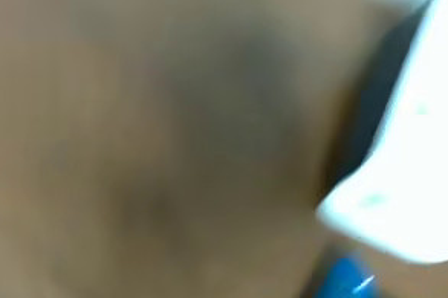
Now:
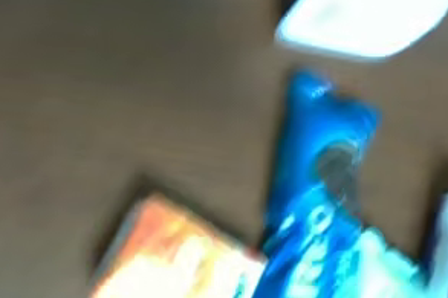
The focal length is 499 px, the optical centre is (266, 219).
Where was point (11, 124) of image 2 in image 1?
out of view
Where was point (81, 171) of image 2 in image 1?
out of view
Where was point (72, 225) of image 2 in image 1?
out of view
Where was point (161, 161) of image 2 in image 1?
out of view
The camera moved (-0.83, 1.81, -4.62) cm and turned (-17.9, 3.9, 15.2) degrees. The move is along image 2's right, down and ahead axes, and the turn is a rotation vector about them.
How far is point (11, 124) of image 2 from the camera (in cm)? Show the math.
In image 1: out of view, so can't triangulate
Depth by eye ≈ 23.7 cm
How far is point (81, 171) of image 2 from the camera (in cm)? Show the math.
In image 1: out of view, so can't triangulate
Depth by eye ≈ 25.1 cm
